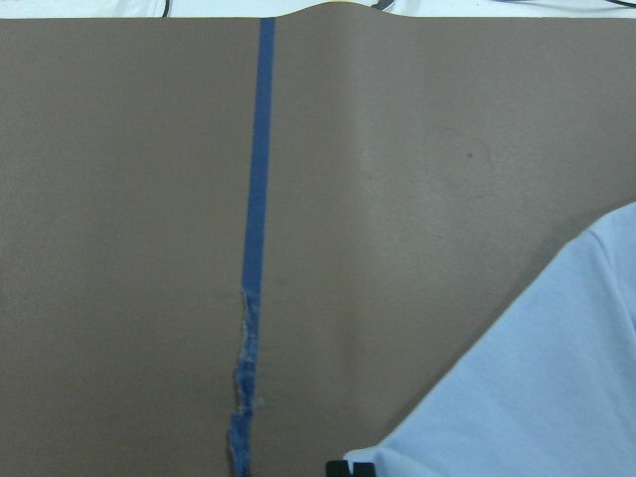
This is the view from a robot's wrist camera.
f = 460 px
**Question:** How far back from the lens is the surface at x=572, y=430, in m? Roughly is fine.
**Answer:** 0.20 m.

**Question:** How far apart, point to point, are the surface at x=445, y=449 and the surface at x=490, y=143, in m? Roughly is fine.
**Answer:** 0.17 m.

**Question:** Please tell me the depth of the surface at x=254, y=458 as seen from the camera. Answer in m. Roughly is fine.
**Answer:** 0.20 m.

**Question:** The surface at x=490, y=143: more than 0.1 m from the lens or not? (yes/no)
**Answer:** Yes.

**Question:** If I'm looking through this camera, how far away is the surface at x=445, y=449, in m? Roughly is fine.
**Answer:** 0.20 m.

